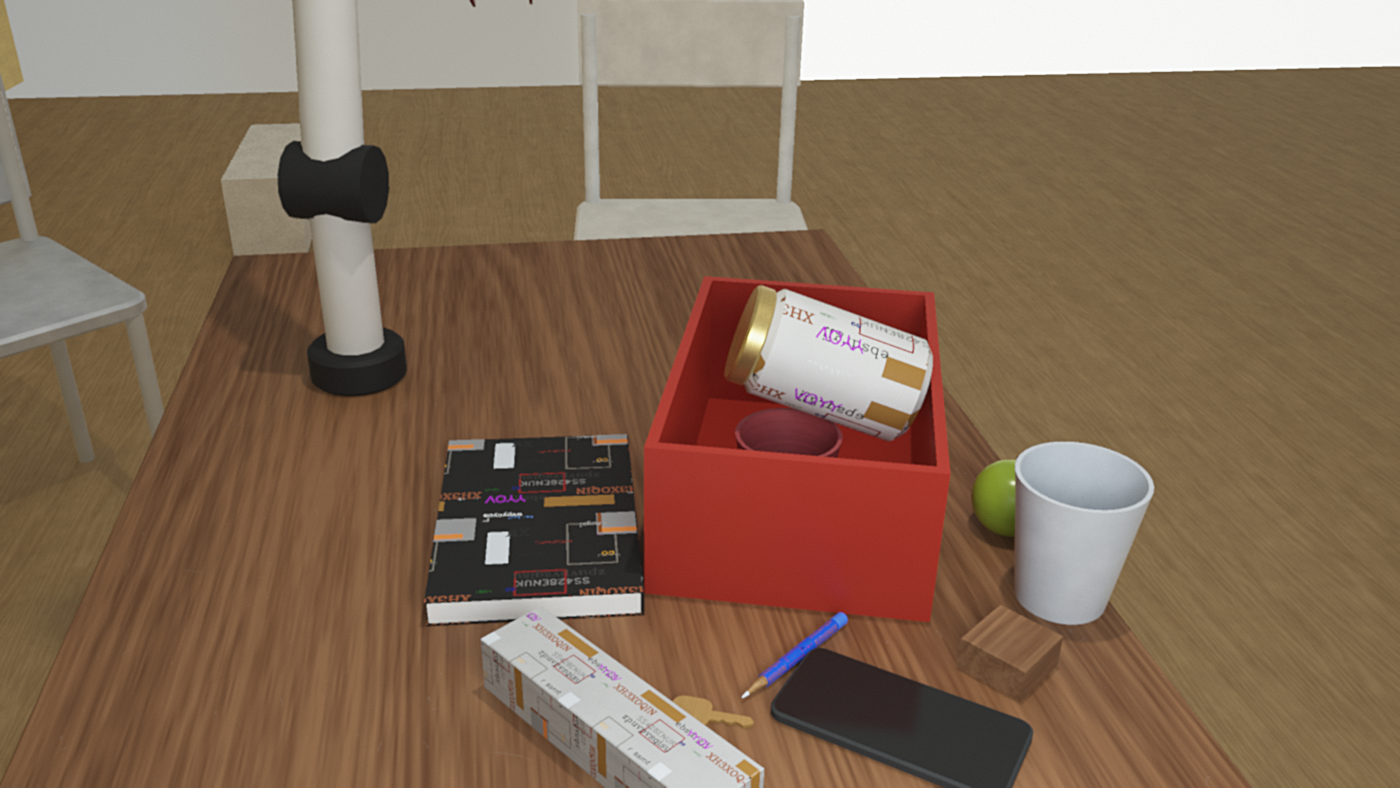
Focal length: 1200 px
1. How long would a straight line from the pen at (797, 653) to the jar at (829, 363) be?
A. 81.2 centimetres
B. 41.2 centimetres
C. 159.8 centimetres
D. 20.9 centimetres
D. 20.9 centimetres
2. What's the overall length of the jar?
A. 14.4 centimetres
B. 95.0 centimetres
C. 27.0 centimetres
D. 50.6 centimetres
A. 14.4 centimetres
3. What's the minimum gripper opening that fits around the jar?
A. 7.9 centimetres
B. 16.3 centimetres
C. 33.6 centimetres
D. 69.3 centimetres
A. 7.9 centimetres
